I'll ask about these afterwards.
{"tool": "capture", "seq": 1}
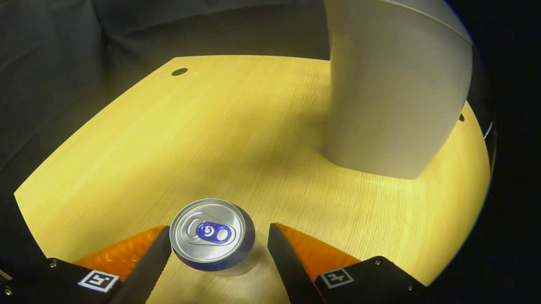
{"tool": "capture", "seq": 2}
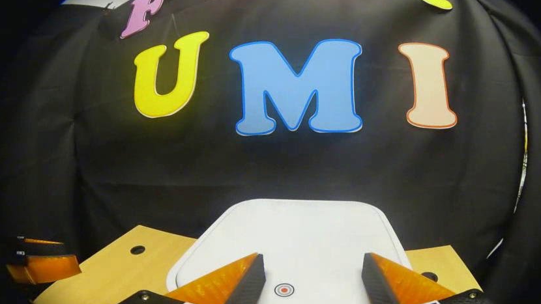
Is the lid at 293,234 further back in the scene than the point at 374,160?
no
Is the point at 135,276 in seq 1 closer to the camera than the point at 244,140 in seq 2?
yes
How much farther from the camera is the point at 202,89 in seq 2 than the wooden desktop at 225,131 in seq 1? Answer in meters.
0.196 meters
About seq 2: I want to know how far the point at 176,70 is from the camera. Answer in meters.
about 0.507 meters
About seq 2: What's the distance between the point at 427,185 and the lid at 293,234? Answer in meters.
about 0.497 meters
